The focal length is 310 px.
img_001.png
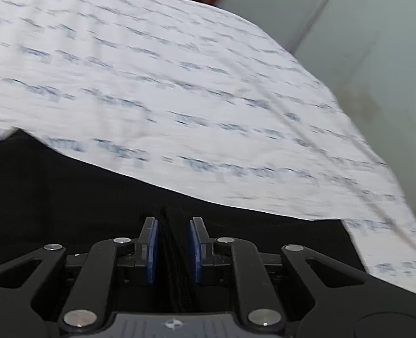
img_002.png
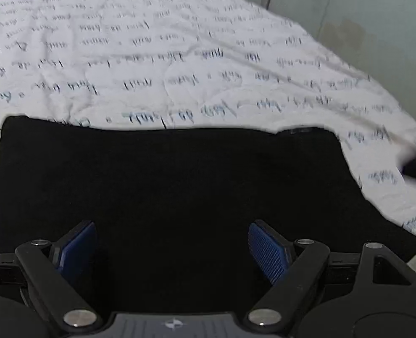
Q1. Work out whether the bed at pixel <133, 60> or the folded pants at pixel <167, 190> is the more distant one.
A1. Probably the bed.

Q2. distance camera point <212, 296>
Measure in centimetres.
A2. Somewhere near 15.6 cm.

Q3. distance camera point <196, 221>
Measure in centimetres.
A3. That's 18.4 cm.

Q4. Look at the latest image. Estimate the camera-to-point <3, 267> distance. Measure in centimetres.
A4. Somewhere near 8.0 cm.

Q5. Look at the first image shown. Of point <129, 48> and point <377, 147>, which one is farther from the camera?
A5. Point <377, 147>, I'd say.

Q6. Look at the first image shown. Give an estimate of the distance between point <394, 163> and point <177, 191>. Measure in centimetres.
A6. About 70.8 cm.

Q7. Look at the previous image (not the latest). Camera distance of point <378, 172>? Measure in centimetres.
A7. 45.7 cm or so.

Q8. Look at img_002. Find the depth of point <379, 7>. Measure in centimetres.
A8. I'd say 62.7 cm.

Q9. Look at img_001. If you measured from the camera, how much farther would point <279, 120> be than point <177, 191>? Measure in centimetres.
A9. 18.6 cm.

